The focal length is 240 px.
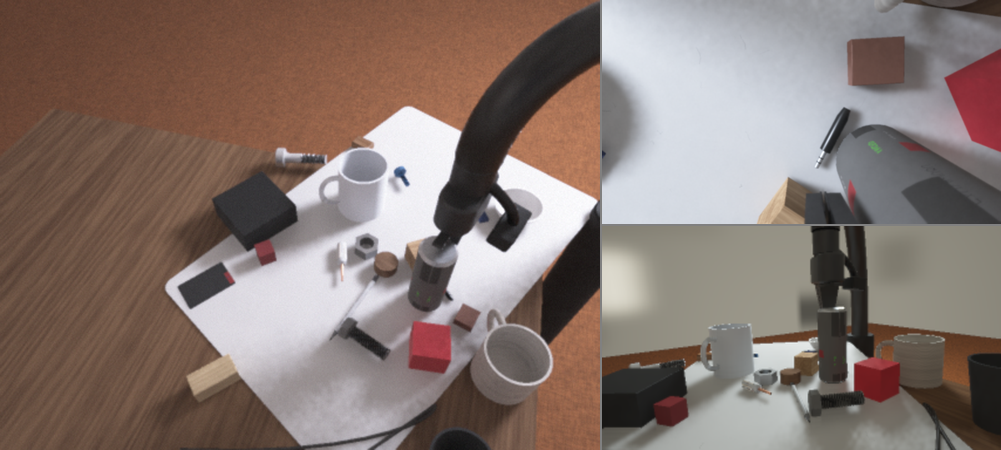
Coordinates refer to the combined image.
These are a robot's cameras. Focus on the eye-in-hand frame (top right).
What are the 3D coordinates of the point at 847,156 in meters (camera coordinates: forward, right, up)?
(0.140, 0.027, -0.026)

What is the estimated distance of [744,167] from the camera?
170 mm

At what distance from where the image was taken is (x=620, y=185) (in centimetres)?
17.2

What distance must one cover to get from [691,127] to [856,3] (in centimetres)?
13.9

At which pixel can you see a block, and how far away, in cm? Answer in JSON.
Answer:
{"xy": [875, 61], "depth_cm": 14.4}

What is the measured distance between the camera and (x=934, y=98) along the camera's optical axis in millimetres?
162

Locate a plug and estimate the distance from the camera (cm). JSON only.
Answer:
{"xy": [833, 134], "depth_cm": 15.8}

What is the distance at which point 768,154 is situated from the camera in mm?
169

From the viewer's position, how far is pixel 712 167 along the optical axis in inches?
6.70

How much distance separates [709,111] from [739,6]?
72 mm

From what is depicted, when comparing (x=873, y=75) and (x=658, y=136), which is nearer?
(x=873, y=75)

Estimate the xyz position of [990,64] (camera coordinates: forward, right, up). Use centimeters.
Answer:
(13.9, 11.1, 2.8)

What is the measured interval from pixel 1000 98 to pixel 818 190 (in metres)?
0.12

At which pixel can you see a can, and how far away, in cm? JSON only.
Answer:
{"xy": [909, 182], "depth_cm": 8.2}

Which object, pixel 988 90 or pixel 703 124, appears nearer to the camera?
pixel 988 90

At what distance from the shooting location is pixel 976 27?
0.15m

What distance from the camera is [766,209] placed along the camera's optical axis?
16.8 cm

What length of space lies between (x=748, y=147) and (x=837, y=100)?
71 mm

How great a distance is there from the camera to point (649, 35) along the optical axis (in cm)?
15.6
